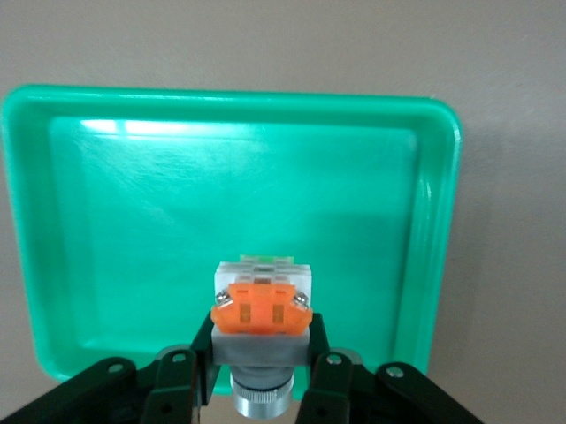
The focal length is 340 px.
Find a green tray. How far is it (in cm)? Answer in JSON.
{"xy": [142, 187], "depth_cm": 28.3}
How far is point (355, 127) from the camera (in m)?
0.265
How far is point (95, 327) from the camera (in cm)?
31.7
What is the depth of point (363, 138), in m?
0.266
